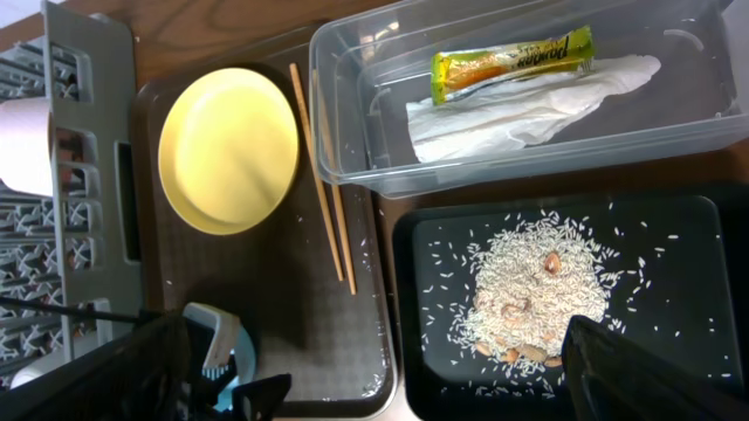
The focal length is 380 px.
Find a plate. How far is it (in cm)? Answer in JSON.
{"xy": [229, 138], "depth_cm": 43.8}
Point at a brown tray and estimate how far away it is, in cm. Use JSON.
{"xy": [259, 273], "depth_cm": 42.2}
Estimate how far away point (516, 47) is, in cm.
31.9
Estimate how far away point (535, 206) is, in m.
0.34
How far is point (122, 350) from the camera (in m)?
0.07
